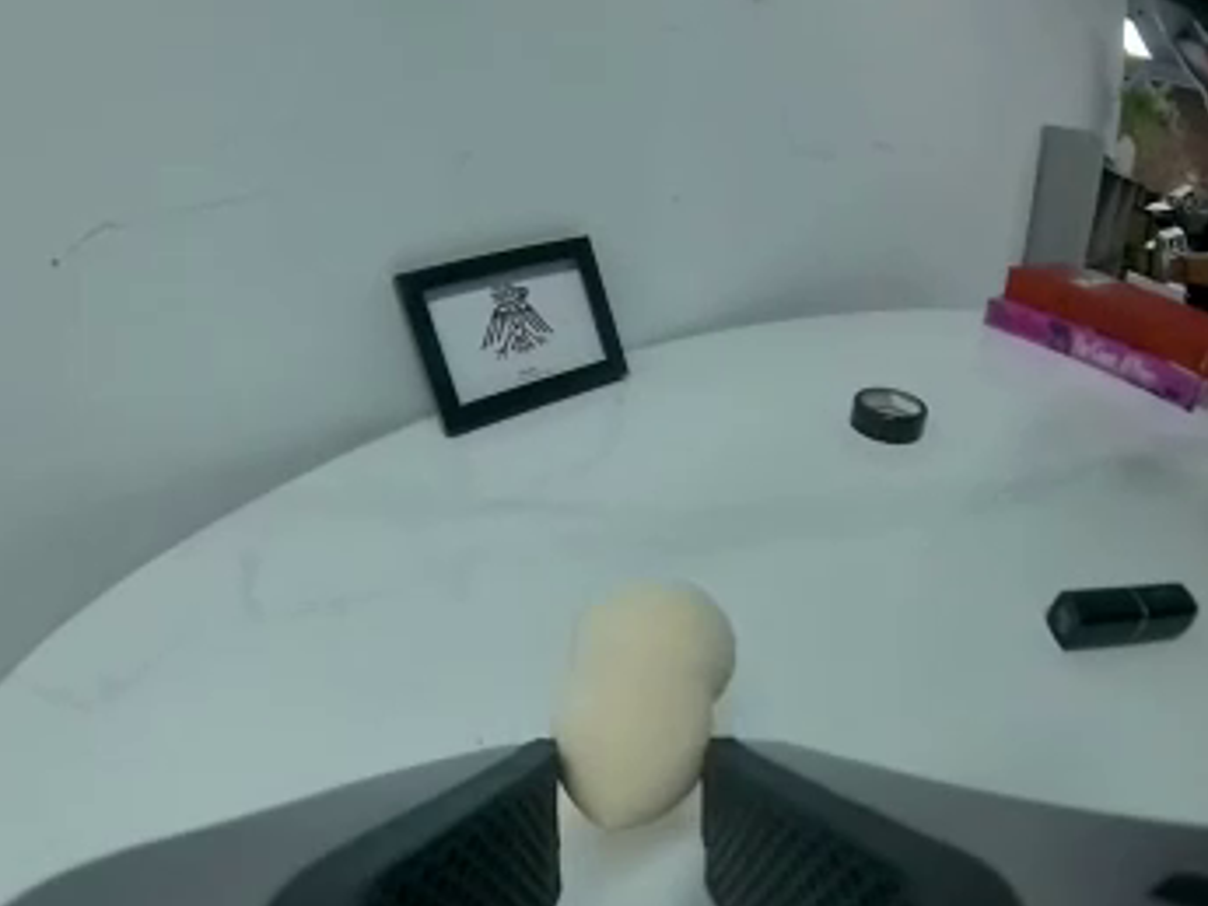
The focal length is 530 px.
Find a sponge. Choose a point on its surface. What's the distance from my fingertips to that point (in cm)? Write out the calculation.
Where the fingertips would meet: at (651, 733), depth ~ 11.0 cm
Sponge: at (639, 701), depth ~ 11.3 cm
Ahead = object depth - fingertip depth = 11.3 - 11.0 = 0.3 cm
Right of the fingertips ~ -0.3 cm
Down from the fingertips ~ -0.6 cm
Total distance = sqrt(ahead**2 + right**2 + down**2) = sqrt(0.3**2 + (-0.3)**2 + (-0.6)**2) = 0.7 cm
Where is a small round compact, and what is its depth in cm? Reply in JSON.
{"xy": [891, 414], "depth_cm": 31.3}
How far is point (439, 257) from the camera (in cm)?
33.9
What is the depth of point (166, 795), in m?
0.150
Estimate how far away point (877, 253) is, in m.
0.620
